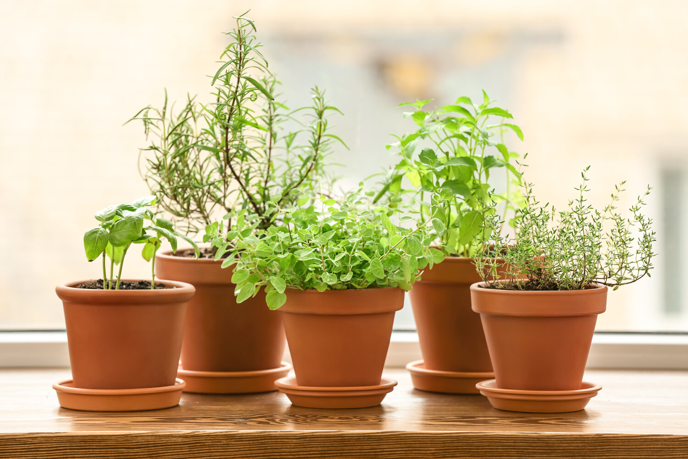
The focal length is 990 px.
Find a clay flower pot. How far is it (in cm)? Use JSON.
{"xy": [124, 335], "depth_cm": 98.7}
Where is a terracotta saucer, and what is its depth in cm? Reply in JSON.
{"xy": [118, 397], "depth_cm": 98.7}
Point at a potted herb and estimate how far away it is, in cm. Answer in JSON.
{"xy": [225, 184], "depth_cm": 110.6}
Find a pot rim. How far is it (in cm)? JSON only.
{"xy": [125, 293], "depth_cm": 97.7}
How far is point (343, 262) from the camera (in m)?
0.995
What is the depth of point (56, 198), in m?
1.341
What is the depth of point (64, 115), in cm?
133.7
